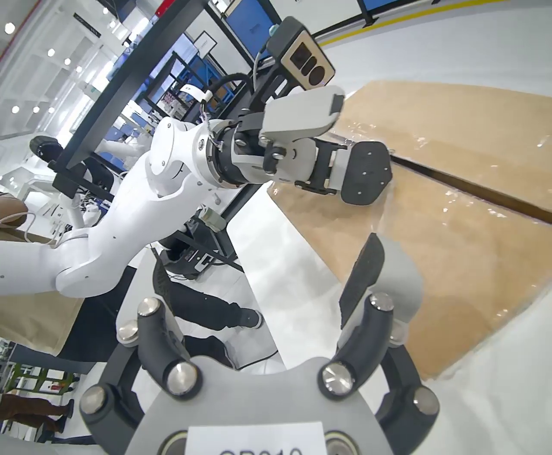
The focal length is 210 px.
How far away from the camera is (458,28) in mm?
1267

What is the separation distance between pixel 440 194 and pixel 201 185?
0.251 metres

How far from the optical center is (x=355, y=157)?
0.631ft

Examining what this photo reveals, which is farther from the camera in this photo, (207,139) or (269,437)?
(207,139)

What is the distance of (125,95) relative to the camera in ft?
2.083

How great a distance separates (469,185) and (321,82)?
165 mm

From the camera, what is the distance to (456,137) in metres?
0.180

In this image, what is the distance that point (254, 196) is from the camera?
68.2 centimetres

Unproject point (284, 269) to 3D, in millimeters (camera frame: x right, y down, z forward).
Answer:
(32, 93, 456)

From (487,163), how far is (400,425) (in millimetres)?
197

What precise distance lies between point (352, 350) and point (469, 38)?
2.147 m

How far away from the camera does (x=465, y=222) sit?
0.147 m

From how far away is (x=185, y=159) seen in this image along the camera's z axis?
0.781 feet

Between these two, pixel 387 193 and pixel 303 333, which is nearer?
pixel 387 193

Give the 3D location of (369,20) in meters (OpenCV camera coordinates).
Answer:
(1.089, -2.233, 2.025)

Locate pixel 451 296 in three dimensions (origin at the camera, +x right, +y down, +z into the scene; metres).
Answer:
(0.122, 0.046, 0.133)

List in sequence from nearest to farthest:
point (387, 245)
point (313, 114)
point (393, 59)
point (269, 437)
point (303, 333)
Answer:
point (269, 437) < point (387, 245) < point (313, 114) < point (303, 333) < point (393, 59)

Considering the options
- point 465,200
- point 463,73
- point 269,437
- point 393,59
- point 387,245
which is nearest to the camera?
point 269,437

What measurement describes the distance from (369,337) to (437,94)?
0.291 metres

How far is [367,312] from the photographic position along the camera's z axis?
68 mm

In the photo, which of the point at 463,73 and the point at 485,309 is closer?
the point at 485,309

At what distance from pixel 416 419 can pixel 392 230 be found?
0.485ft

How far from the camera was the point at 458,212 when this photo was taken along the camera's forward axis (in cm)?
15.2
